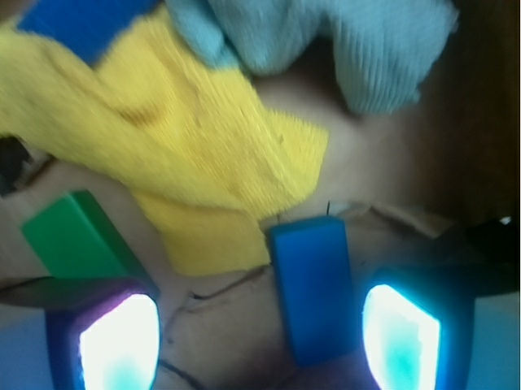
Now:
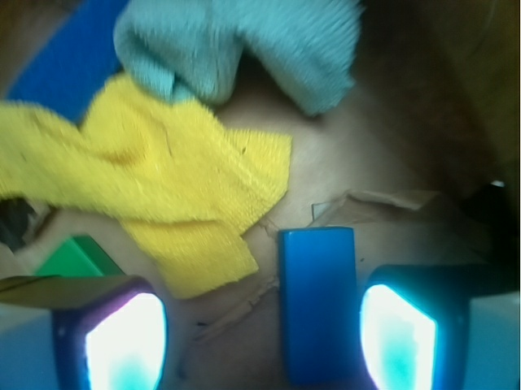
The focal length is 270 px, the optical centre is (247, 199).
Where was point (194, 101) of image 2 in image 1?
[238, 70]
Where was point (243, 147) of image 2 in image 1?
[280, 134]
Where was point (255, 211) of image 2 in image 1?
[277, 204]
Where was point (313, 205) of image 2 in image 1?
[330, 203]
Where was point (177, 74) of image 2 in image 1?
[227, 34]
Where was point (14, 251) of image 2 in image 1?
[2, 195]
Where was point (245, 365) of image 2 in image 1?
[232, 339]
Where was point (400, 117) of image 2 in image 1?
[437, 134]
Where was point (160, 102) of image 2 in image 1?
[200, 63]
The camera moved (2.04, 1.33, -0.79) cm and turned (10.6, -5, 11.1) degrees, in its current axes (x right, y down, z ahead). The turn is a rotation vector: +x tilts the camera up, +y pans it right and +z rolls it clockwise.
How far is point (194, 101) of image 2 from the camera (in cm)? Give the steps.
Same point in image 1: (238, 70)
Lens distortion: small
Corrected for the turn = (238, 70) rotated by (-10.6, 5, -11.1) degrees = (243, 129)
Disparity in x = 243 − 194 = 49 px
Pixels from centre = 243 − 247 = -4 px
Depth = (focal length × move right − pixels from centre × move ahead) ÷ disparity = (270 × 2.04 − (-4) × (-0.79)) ÷ 49 = (550.8 − 3.16) ÷ 49 = 547.64 ÷ 49 = 11.2 cm
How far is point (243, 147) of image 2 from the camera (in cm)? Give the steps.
Same point in image 1: (280, 134)
Lens distortion: small
Corrected for the turn = (280, 134) rotated by (-10.6, 5, -11.1) degrees = (295, 177)
Disparity in x = 295 − 243 = 52 px
Pixels from centre = 295 − 247 = 48 px
Depth = (focal length × move right − pixels from centre × move ahead) ÷ disparity = (270 × 2.04 − 48 × (-0.79)) ÷ 52 = (550.8 − (-37.92)) ÷ 52 = 588.72 ÷ 52 = 11.3 cm
